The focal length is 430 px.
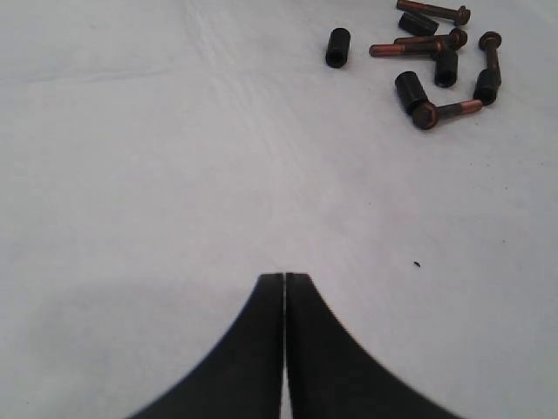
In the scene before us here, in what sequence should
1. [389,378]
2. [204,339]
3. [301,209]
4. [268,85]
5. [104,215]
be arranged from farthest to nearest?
[268,85]
[301,209]
[104,215]
[204,339]
[389,378]

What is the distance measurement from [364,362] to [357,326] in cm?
16.2

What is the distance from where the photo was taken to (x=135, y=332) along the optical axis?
202 mm

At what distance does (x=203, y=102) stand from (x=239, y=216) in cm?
9.9

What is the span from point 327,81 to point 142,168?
17.2 centimetres

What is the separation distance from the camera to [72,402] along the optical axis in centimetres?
18.0

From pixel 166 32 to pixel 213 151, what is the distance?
0.128 metres

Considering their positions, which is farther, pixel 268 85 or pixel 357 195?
pixel 268 85

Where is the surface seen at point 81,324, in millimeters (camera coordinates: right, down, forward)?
(-91, 61, 199)

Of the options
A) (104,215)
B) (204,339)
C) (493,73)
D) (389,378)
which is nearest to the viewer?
(389,378)

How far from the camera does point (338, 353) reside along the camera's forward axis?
77mm

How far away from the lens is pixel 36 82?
0.283 meters

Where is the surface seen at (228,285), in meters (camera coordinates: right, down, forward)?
(-0.027, 0.050, 0.226)

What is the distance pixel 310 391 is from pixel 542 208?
314mm

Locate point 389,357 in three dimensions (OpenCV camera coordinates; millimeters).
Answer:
(56, 85, 222)

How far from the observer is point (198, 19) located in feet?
1.201

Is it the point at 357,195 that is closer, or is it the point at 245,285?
the point at 245,285

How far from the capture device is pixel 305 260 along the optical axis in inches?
9.68

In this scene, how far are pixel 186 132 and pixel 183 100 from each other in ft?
0.100

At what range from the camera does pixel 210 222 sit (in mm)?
248

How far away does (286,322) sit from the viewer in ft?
0.339

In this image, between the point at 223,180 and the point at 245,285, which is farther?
the point at 223,180

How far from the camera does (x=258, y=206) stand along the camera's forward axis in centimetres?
26.2
